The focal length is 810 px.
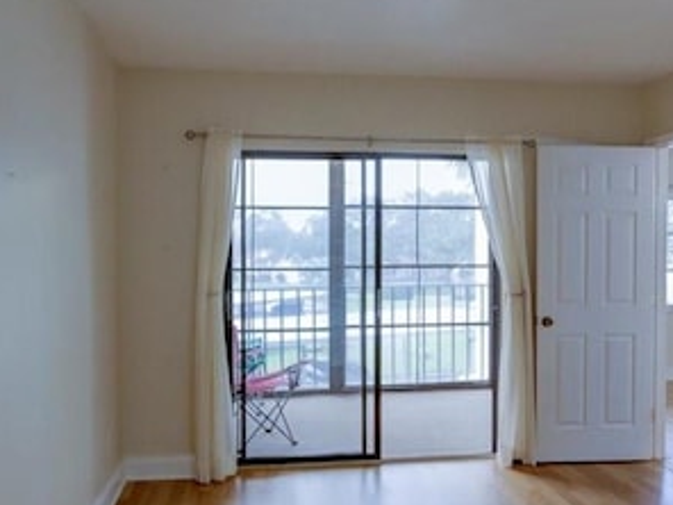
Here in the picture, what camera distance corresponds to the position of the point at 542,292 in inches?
202

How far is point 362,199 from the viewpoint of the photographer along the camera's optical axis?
17.6 ft

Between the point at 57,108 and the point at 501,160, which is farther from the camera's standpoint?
the point at 501,160

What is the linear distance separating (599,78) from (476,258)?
5.21 feet

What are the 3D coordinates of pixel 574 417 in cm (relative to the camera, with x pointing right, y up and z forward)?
(157, -109, 514)

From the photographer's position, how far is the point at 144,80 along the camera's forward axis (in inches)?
205

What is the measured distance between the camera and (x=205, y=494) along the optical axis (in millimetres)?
4689

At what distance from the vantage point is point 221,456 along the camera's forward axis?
16.4 ft

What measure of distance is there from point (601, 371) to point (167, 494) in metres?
2.83

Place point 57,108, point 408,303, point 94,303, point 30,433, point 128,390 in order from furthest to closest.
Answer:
point 408,303 → point 128,390 → point 94,303 → point 57,108 → point 30,433

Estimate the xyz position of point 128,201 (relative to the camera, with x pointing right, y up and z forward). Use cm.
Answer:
(-125, 30, 516)

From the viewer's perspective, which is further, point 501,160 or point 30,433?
point 501,160

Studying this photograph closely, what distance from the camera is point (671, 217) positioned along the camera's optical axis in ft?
29.1

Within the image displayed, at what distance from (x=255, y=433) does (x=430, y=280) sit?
1.71m

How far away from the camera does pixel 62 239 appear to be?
3571 millimetres

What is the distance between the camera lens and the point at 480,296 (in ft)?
20.7

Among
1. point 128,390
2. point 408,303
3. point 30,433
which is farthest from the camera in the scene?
point 408,303

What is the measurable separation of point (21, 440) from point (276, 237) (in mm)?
2689

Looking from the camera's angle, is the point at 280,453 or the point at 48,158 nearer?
the point at 48,158

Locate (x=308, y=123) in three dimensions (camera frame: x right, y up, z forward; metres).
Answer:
(-0.16, 0.80, 5.23)

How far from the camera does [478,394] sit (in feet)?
23.1

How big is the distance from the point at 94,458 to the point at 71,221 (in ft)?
4.07

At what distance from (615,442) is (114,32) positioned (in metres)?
3.87
